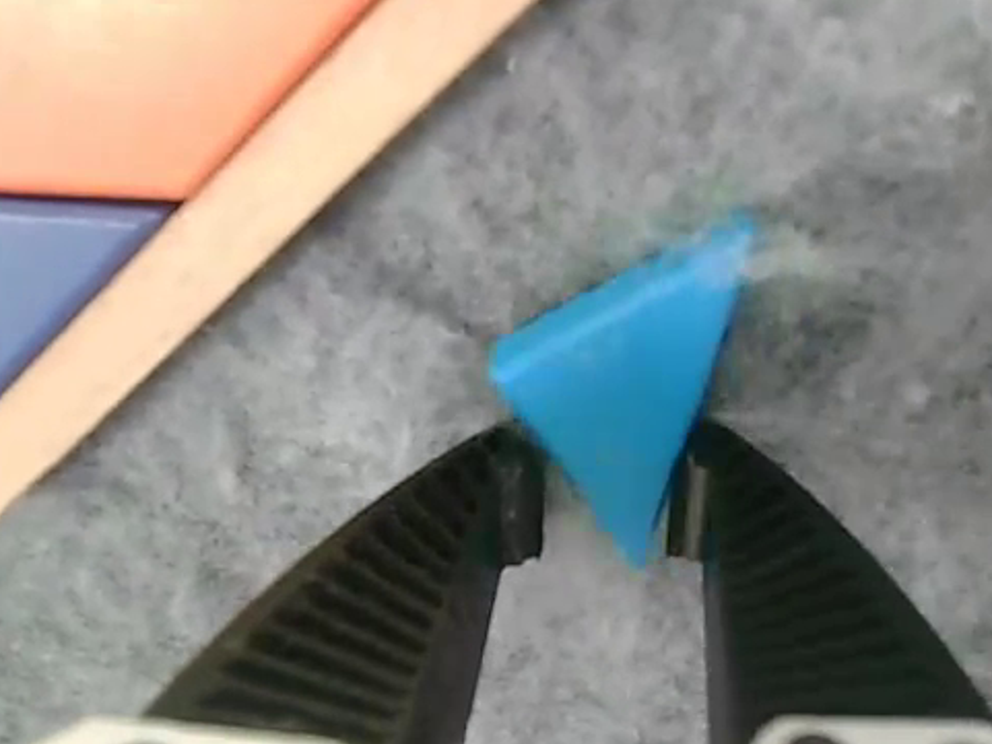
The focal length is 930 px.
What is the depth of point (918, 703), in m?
0.082
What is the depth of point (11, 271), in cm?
10.1
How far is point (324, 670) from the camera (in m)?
0.084
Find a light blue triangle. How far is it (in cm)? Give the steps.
Position in the image: (627, 365)
Opposite edges: (512, 333), (703, 393)
Apparent span = sqrt((703 - 512)^2 + (393 - 333)^2) = 200 px
Actual span ≈ 2.4 cm
Distance = focal length * actual span / apparent span = 930 * 2.4 / 200 = 11.2 cm
